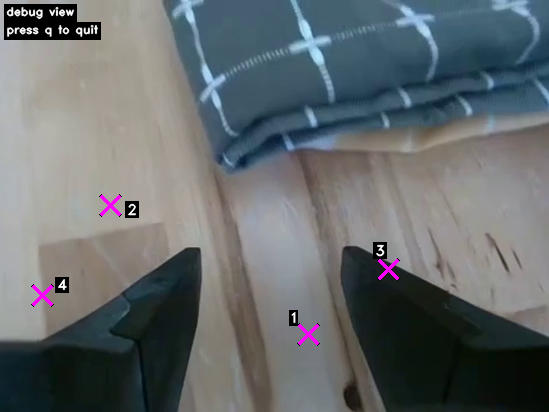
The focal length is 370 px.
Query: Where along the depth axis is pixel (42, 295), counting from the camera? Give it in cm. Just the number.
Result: 11.6
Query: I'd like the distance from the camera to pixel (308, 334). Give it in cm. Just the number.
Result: 12.5
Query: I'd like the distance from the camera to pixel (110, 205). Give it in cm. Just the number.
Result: 12.7
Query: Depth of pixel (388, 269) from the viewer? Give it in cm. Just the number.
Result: 9.2
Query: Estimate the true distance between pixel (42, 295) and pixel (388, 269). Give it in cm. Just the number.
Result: 10.8
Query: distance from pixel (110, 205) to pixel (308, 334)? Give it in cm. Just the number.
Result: 8.1
